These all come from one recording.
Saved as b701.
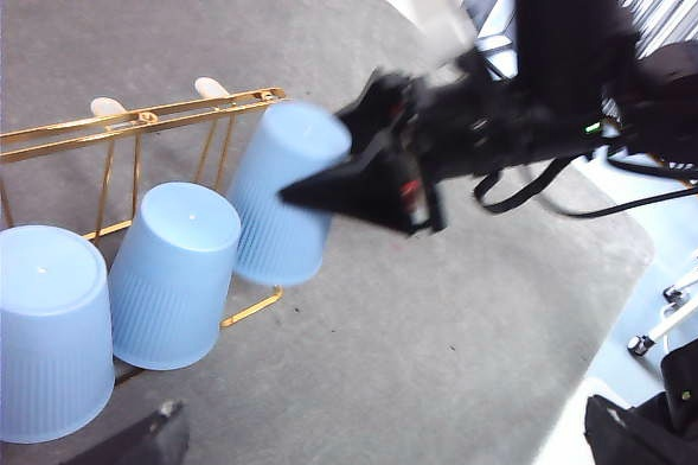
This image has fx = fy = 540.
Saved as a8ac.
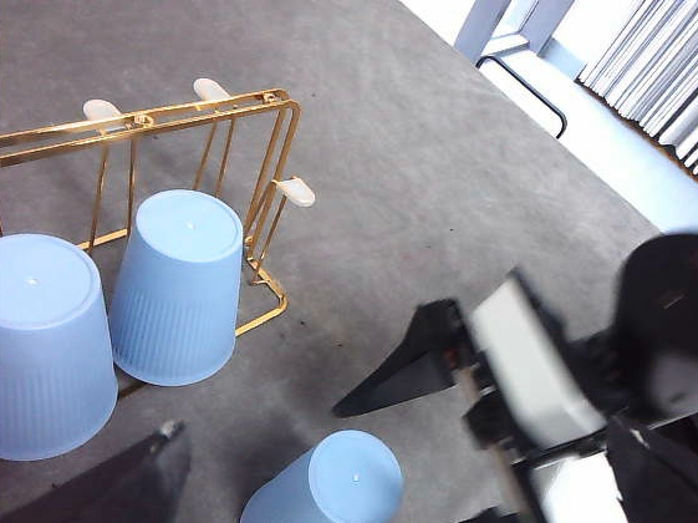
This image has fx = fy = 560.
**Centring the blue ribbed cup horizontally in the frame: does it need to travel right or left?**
Right

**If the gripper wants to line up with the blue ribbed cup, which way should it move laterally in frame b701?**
Left

